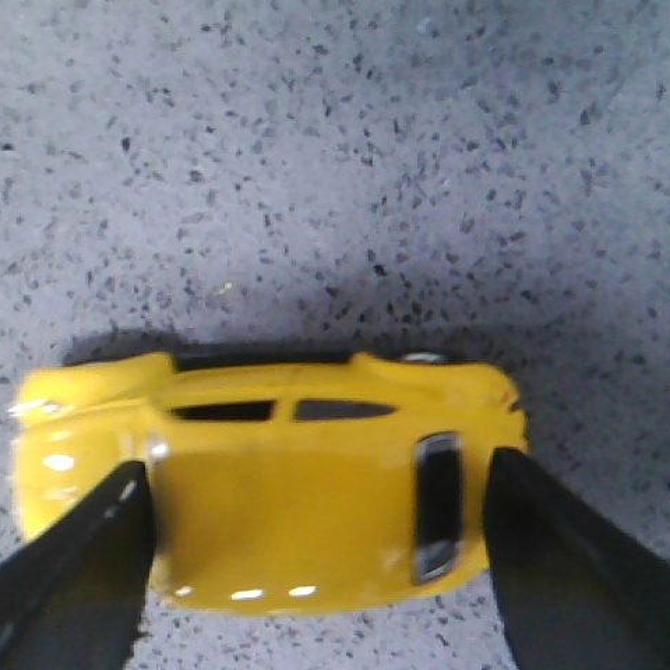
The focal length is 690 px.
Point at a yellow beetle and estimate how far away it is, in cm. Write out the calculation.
Position in the image: (317, 487)
Endpoints: (268, 363), (268, 613)
Size in pixels = 613 - 363 = 250 px
Real size ~ 4.2 cm
Depth = focal length * real size / size in pixels = 690 * 4.2 / 250 = 11.6 cm
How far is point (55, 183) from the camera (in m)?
0.15
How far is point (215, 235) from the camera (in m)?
0.15
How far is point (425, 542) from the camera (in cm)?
11.6
